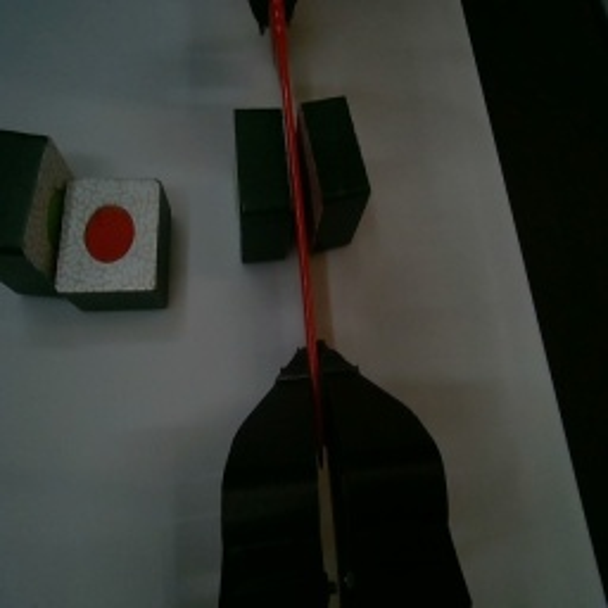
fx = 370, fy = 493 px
- What's the distance from my viewpoint to point 157,371 (inches)?
= 6.1
- Please tell me the depth of point 533,554 as seen from the camera. Answer in inches.
= 6.0
- Now find how far point 554,461 is from point 134,288. Answer in inches.
= 7.4
- I'm wondering how far point 328,136 is from point 533,554. Answer in inches.
= 6.1
